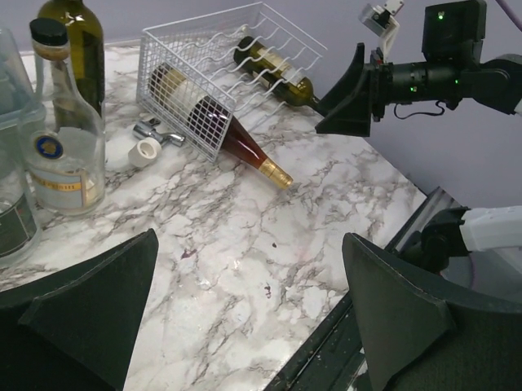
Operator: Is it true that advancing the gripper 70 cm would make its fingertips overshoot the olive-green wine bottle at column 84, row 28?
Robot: Yes
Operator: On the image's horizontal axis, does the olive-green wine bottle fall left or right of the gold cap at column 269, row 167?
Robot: Left
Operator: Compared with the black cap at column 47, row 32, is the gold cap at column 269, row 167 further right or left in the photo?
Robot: Right
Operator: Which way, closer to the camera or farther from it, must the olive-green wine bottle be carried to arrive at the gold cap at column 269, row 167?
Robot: Farther
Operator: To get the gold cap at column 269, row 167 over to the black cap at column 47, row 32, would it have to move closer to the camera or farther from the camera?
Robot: Closer
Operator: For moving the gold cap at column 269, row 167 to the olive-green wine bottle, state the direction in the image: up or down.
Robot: Up
